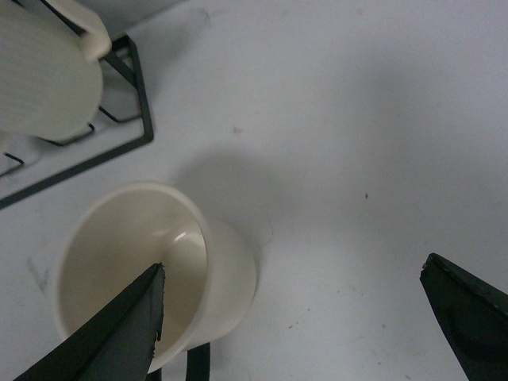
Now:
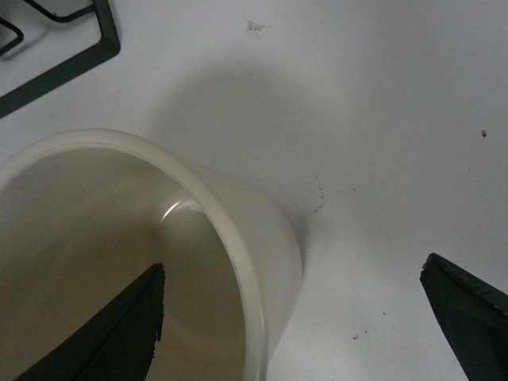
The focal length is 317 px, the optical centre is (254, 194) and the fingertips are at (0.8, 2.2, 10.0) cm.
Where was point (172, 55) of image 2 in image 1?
[186, 145]
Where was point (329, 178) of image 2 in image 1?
[277, 222]
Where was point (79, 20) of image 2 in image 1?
[130, 121]
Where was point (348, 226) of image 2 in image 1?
[287, 252]
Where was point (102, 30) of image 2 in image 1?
[144, 128]
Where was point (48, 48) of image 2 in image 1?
[107, 137]
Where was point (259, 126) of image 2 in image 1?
[237, 189]
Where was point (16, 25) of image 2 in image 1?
[90, 123]
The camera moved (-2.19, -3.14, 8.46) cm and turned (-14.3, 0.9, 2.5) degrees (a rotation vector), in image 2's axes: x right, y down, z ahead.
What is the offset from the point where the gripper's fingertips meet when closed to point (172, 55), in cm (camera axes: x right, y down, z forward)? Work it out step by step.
Same point in image 1: (186, 145)
Lens distortion: small
With the camera's turn undone = (186, 145) rotated by (14.3, -0.9, -2.5) degrees = (172, 62)
Disparity in y = 62 - 55 = 7 px, too small to triangulate
Depth by eye ≈ 17.5 cm
Right of the camera = (x - centre x) × depth / focal length = (172 - 254) × 17.5 / 317 = -4.5 cm
Down from the camera = (y - centre y) × depth / focal length = (55 - 194) × 17.5 / 317 = -7.7 cm
From the fingertips = (right, down, depth) - fingertips = (-4.5, -7.7, 17.5) - (0.8, 2.2, 10.0) = (-5.3, -9.9, 7.5) cm
Between the fingers? no
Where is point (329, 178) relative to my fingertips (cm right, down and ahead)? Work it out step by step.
Same point in image 1: (277, 222)
Lens distortion: small
With the camera's turn undone = (277, 222) rotated by (14.3, -0.9, -2.5) degrees = (272, 141)
Disparity in x = 272 - 329 = -57 px
Pixels from centre = 272 - 254 = 18 px
Depth = (focal length × move right - pixels from centre × move ahead) / disparity = (317 × (-2.19) - 18 × 8.46) / (-57) = (-694.23 - 152.28) / (-57) = -846.51 / (-57) = 14.9 cm
Right of the camera = (x - centre x) × depth / focal length = (329 - 254) × 14.9 / 317 = 3.5 cm
Down from the camera = (y - centre y) × depth / focal length = (178 - 194) × 14.9 / 317 = -0.8 cm
From the fingertips = (right, down, depth) - fingertips = (3.5, -0.8, 14.9) - (0.8, 2.2, 10.0) = (2.7, -3.0, 4.9) cm
Between the fingers? no
